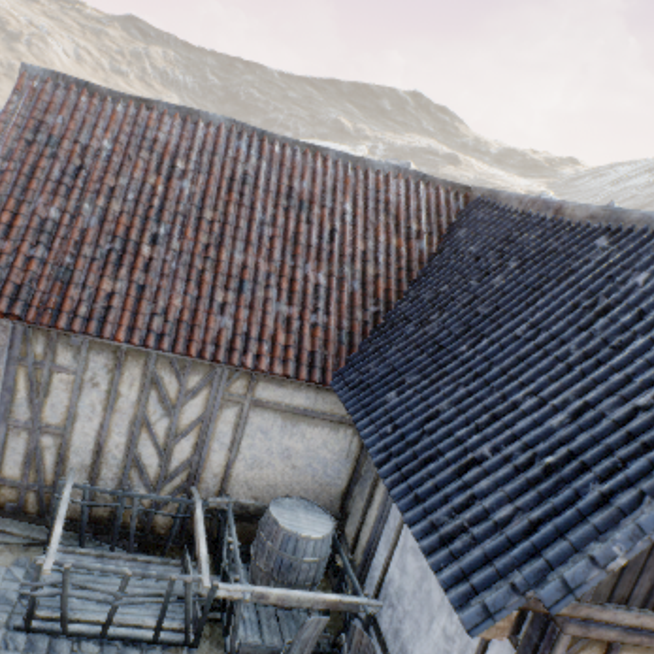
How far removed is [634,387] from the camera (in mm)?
5188

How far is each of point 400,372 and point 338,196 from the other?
12.0 ft

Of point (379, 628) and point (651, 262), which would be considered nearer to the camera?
point (651, 262)

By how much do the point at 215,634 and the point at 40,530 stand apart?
8.97ft

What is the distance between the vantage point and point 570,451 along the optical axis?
5.02 meters

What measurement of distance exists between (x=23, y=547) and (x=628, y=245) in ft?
26.7

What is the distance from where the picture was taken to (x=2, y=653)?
6.15 meters

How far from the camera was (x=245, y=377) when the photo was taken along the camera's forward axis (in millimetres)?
8104

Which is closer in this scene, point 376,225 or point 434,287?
point 434,287

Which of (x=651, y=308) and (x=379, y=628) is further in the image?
(x=379, y=628)

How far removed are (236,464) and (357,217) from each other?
429cm

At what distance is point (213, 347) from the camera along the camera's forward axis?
7858mm

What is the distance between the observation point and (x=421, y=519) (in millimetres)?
5319

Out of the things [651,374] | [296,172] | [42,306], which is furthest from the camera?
[296,172]

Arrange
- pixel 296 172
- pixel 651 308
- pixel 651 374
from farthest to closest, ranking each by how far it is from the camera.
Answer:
1. pixel 296 172
2. pixel 651 308
3. pixel 651 374

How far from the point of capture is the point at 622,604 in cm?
491

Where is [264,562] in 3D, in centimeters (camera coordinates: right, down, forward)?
(-85, 304, 795)

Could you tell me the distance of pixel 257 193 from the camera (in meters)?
9.26

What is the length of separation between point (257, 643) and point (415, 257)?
5950 mm

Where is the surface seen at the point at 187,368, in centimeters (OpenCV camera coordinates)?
(-188, 54, 785)

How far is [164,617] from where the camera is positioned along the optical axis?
678 cm

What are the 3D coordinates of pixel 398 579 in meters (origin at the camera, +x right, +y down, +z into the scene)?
(0.78, 2.91, 7.29)

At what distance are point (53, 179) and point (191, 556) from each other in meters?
5.62
